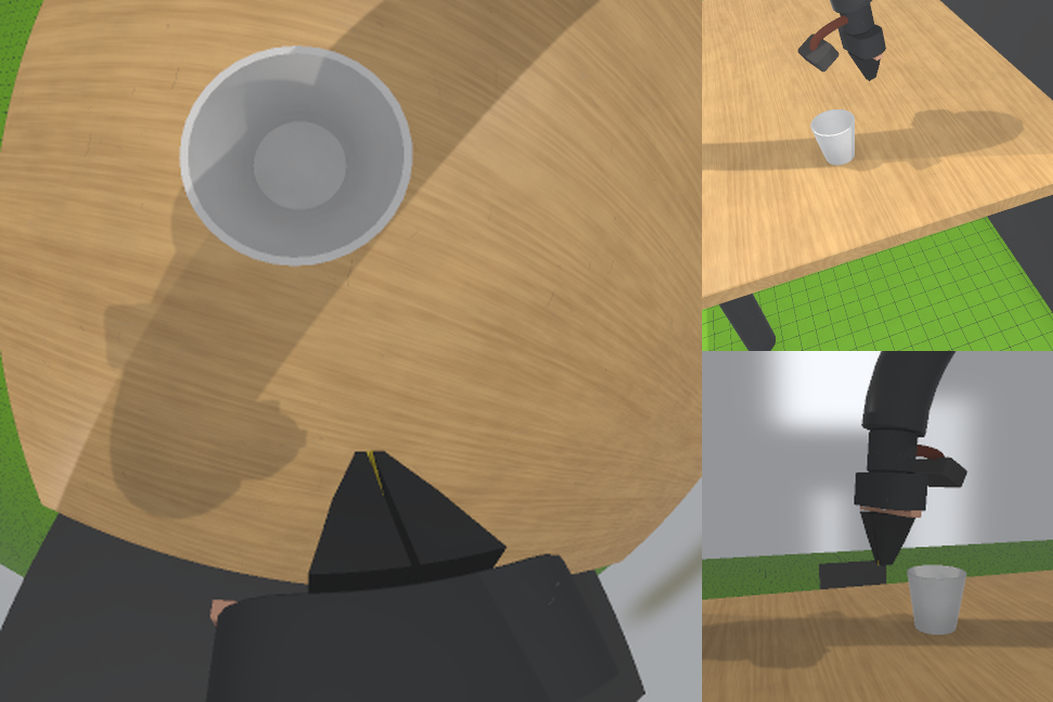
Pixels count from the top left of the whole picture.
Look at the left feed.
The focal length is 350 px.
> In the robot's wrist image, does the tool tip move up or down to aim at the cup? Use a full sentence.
Going by the hand-eye camera, the hand must shift toward the cup up.
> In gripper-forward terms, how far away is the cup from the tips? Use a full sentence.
Along the tool axis, the cup sits beyond the tool tip by 9 cm.
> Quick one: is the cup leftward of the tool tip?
Yep
